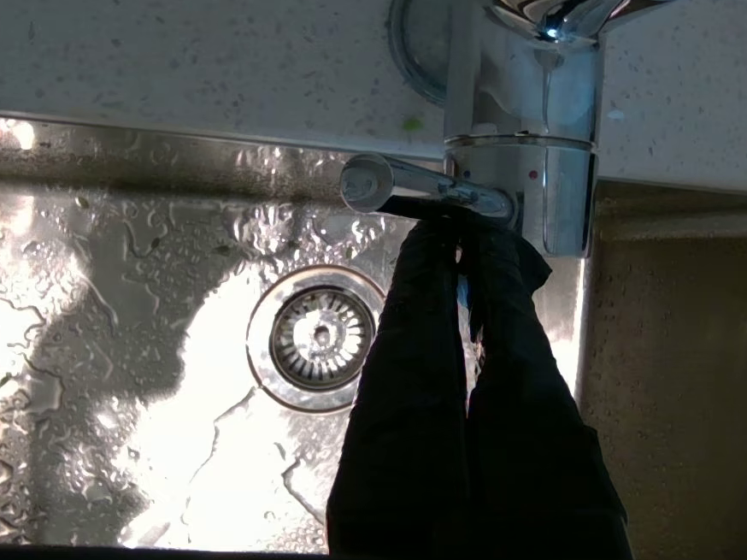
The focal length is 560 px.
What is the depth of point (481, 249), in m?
0.117
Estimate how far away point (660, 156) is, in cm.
27.1
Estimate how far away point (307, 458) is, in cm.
44.6
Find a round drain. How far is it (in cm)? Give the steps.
Location: (315, 314)
Endpoints: (287, 405), (331, 267)
Size in the image = √((331 − 287)² + (405 − 267)²) = 145 px
Real size ≈ 11.3 cm
Distance = focal length × real size ÷ size in the image = 560 × 11.3 ÷ 145 = 43.6 cm
